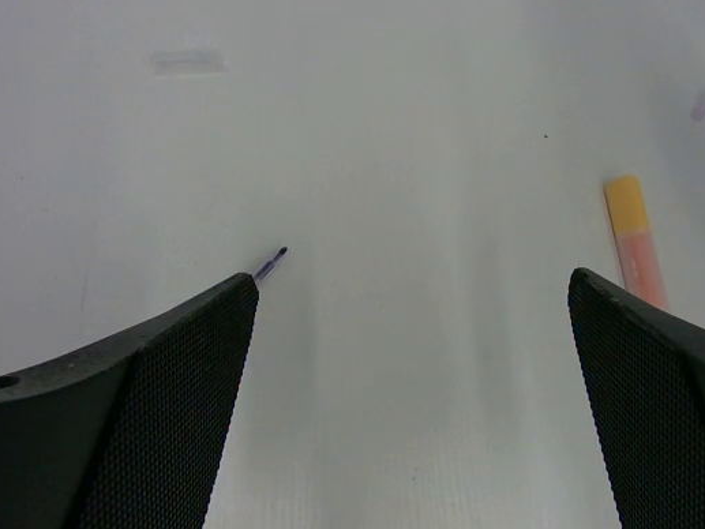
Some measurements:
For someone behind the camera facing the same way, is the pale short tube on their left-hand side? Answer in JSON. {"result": "yes"}
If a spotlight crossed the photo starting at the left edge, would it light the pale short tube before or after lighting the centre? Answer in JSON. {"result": "before"}
